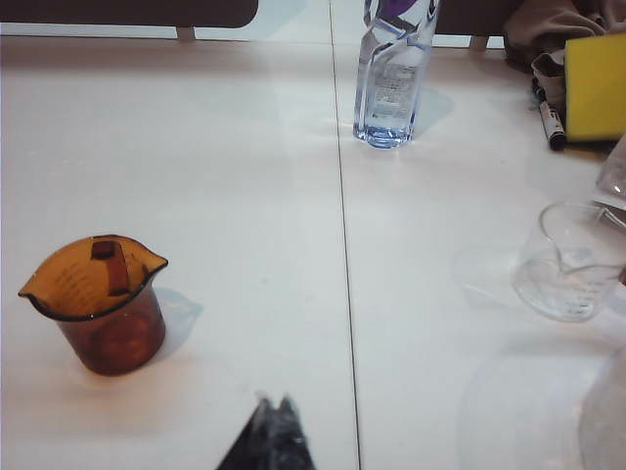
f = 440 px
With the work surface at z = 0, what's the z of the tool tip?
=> 14.9 cm.
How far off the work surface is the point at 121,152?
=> 0.0 cm.
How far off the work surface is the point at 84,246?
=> 5.7 cm.
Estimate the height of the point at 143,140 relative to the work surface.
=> 0.0 cm.
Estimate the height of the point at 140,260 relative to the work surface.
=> 5.3 cm.
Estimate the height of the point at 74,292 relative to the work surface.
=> 3.7 cm.
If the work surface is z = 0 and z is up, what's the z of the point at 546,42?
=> 5.1 cm.
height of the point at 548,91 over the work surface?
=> 2.7 cm.
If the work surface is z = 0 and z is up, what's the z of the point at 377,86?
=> 5.8 cm.
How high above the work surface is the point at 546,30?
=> 6.3 cm.
